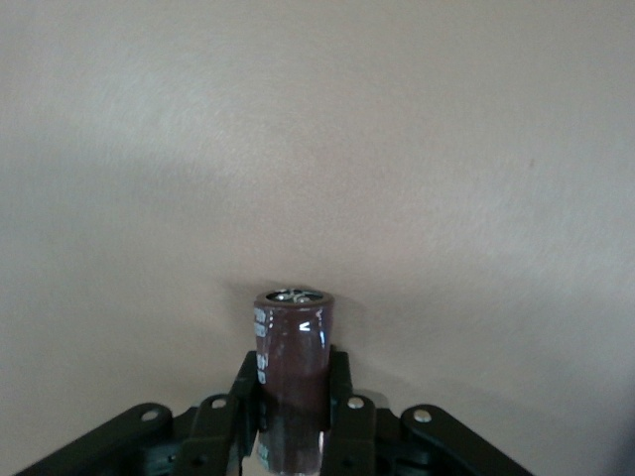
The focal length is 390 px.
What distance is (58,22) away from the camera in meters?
0.15

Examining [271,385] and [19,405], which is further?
[19,405]

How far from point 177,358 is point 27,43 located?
142 mm

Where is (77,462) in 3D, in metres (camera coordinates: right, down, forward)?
(-0.058, 0.052, 0.090)

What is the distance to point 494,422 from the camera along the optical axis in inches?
6.47

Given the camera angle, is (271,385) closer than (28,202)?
Yes

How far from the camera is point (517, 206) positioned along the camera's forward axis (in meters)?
0.16

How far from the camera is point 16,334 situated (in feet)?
0.54

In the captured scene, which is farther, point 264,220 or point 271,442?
point 264,220

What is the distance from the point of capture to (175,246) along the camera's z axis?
0.16m

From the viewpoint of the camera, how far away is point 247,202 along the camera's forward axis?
0.16m

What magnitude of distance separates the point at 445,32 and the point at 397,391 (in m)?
0.15

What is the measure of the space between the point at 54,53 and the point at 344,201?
13.2 cm

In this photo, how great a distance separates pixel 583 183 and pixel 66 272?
21.8cm

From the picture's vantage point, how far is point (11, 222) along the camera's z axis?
0.525 feet

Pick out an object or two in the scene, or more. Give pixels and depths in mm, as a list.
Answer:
- bare table (317, 149): 156 mm
- capacitor (294, 372): 129 mm

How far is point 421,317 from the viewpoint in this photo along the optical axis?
0.16 metres

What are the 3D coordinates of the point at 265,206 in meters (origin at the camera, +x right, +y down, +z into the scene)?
(-0.023, -0.015, 0.158)
